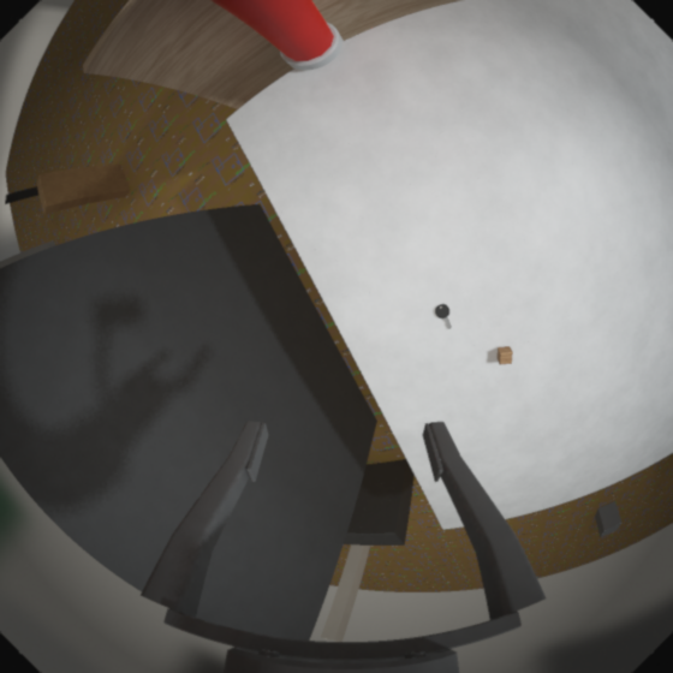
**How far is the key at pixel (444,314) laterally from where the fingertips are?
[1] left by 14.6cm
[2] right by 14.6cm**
2

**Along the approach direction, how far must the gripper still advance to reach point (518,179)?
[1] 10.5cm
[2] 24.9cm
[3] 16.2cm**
2

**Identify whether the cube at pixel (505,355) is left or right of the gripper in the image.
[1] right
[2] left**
1

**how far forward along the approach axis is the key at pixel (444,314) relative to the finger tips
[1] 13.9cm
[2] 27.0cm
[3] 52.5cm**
2

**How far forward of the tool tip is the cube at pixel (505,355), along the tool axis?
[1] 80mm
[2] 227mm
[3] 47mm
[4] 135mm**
2

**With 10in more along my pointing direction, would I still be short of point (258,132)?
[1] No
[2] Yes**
2

